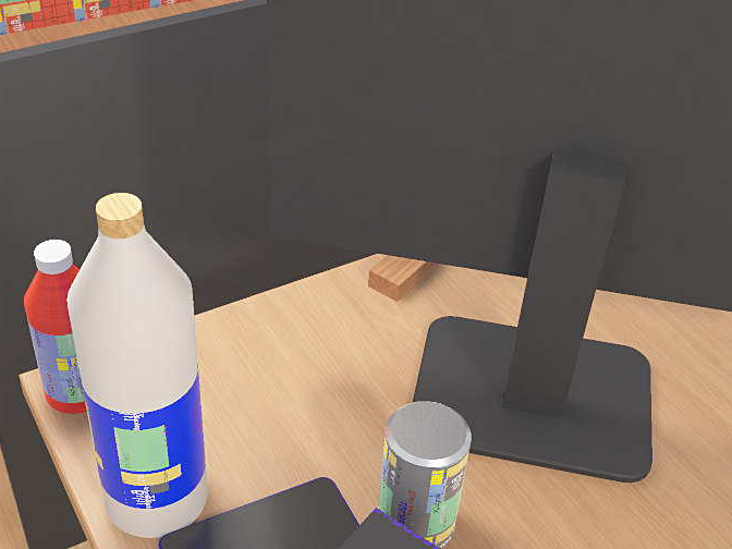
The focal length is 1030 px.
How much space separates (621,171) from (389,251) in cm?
21.5

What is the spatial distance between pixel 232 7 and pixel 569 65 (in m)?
0.589

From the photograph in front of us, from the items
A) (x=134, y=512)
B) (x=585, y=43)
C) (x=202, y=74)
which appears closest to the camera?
(x=585, y=43)

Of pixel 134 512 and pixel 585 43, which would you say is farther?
pixel 134 512

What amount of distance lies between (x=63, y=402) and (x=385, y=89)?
413 millimetres

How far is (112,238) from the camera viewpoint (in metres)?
0.673

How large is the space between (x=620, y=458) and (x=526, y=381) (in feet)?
0.347

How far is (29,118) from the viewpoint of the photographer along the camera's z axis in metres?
1.166

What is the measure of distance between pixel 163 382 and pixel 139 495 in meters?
0.126

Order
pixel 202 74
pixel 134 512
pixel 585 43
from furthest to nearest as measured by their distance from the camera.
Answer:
pixel 202 74
pixel 134 512
pixel 585 43

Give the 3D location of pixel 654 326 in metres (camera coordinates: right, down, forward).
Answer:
(0.298, 0.054, 1.074)

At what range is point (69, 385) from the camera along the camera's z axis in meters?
0.915

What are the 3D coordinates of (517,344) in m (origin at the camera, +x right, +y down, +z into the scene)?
(0.133, 0.062, 0.908)

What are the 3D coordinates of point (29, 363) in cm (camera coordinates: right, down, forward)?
(-45.9, 12.1, 138.5)

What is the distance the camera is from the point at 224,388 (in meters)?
0.975

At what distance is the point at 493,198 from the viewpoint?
33.31 inches

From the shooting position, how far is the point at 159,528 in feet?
2.750

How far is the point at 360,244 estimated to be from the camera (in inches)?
35.60

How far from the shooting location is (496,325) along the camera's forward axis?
3.437 ft

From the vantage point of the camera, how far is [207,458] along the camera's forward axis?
0.911m

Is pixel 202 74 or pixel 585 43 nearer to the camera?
pixel 585 43

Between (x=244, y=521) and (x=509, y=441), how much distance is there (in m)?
0.250
